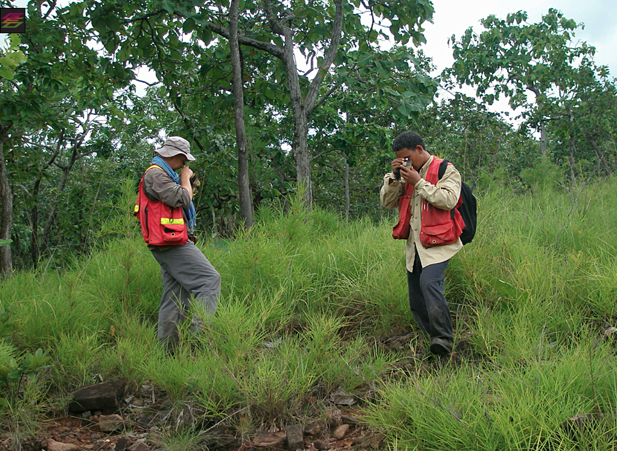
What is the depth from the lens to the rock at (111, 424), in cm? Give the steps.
Opposite edges: (98, 423), (122, 423)
Actual size across the line of sight ≈ 16.9 cm
Apparent size = 122 - 98 = 24 px
Focal length ≈ 520 px
Distance from the camera = focal length * actual size / apparent size = 520 * 16.9 / 24 = 366.2 cm
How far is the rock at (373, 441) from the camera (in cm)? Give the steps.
Opposite edges: (361, 442), (382, 440)
Actual size across the line of sight ≈ 12.2 cm
Apparent size = sqrt((382 - 361)^2 + (442 - 440)^2) = 21 px
Distance from the camera = focal length * actual size / apparent size = 520 * 12.2 / 21 = 302.1 cm
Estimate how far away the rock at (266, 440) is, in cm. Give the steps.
Opposite edges: (253, 438), (285, 438)
Actual size across the line of sight ≈ 19.2 cm
Apparent size = 285 - 253 = 32 px
Distance from the camera = focal length * actual size / apparent size = 520 * 19.2 / 32 = 312.0 cm
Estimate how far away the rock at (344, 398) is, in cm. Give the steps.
Opposite edges: (332, 393), (353, 404)
Actual size across the line of sight ≈ 16.7 cm
Apparent size = sqrt((353 - 332)^2 + (404 - 393)^2) = 24 px
Distance from the camera = focal length * actual size / apparent size = 520 * 16.7 / 24 = 361.8 cm
